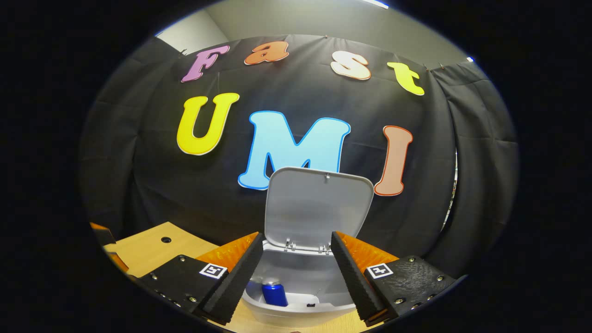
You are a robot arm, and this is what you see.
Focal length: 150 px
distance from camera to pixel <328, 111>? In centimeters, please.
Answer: Roughly 45.9 centimeters from the viewpoint.
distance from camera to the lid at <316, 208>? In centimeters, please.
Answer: Roughly 24.1 centimeters from the viewpoint.
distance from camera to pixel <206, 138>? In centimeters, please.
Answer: Roughly 46.8 centimeters from the viewpoint.
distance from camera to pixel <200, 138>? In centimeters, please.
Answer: Roughly 47.0 centimeters from the viewpoint.
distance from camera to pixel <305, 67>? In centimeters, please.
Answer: Roughly 46.5 centimeters from the viewpoint.
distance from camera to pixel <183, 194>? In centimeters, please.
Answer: Roughly 49.0 centimeters from the viewpoint.
